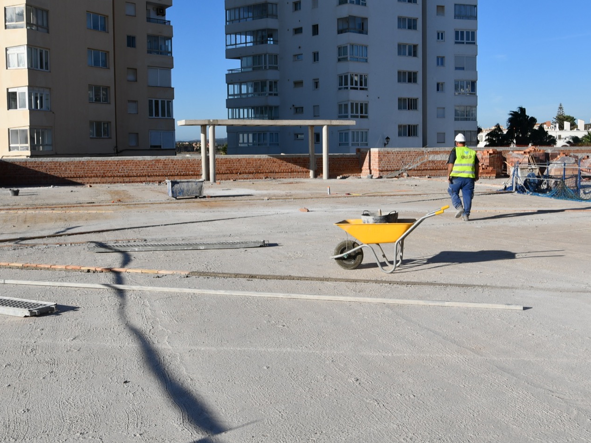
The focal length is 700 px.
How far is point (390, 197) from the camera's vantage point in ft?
74.7

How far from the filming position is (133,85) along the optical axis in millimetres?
51798

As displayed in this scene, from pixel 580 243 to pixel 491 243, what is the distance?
4.97ft

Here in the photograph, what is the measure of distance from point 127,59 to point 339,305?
47.4 m

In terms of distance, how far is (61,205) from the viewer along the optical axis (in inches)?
815

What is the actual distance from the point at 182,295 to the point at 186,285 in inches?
20.9

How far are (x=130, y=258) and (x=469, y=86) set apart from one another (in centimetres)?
6109

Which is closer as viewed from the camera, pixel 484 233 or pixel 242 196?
pixel 484 233

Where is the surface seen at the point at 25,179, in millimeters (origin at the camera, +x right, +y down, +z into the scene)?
(-11279, -1779, 30640)

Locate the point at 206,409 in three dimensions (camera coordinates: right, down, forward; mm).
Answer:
(-583, 1237, 4763)

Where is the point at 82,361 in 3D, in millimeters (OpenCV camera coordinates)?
(-1695, 1121, 5856)

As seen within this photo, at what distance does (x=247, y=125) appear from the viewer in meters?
33.5

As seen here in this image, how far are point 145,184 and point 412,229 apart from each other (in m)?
24.9

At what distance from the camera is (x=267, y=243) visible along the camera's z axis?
12.0m

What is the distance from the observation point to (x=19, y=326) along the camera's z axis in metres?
7.00

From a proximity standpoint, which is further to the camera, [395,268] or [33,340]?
[395,268]

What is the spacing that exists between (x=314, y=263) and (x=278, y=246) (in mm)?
1816

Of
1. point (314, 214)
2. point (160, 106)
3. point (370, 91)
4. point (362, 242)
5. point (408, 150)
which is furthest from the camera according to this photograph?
point (370, 91)

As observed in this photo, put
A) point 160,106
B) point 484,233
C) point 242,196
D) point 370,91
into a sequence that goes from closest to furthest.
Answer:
point 484,233 < point 242,196 < point 160,106 < point 370,91

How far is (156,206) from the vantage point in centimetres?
2023

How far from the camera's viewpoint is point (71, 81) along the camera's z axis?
45.3 m

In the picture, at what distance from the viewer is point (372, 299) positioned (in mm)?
7657

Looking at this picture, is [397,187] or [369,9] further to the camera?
[369,9]
